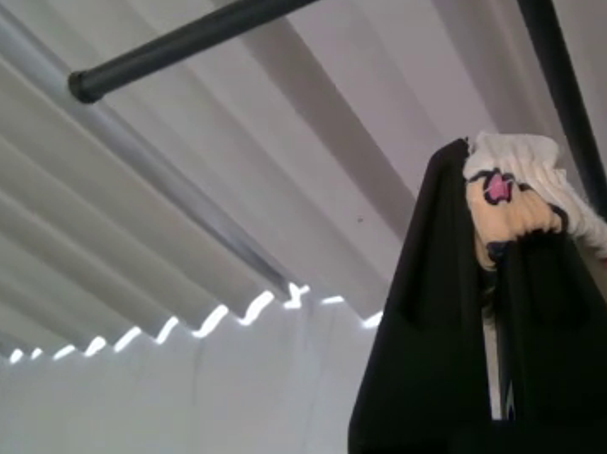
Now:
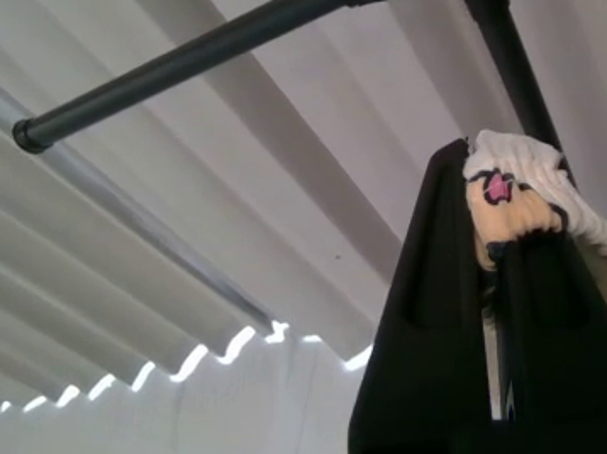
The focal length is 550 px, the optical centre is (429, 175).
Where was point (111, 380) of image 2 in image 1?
[136, 332]
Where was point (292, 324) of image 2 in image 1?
[312, 286]
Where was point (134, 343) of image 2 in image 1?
[159, 297]
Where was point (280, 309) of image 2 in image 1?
[300, 270]
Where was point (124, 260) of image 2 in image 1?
[152, 218]
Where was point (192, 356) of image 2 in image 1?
[213, 315]
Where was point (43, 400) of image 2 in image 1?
[71, 349]
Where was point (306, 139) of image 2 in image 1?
[333, 108]
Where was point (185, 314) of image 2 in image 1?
[207, 275]
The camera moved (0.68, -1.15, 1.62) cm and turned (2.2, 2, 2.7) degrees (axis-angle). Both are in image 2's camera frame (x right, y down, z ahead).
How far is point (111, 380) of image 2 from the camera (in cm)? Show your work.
In image 1: (136, 332)
Lens distortion: small
Without the rotation = (136, 332) rotated by (-2.2, -2, -2.7) degrees = (116, 373)
Shift in y = 373 - 380 = -7 px, too small to triangulate
Depth ≈ 177.6 cm
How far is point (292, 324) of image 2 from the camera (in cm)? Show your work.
In image 1: (312, 286)
Lens distortion: small
Without the rotation = (312, 286) rotated by (-2.2, -2, -2.7) degrees = (297, 315)
Shift in y = 315 - 324 = -9 px, too small to triangulate
Depth ≈ 147.9 cm
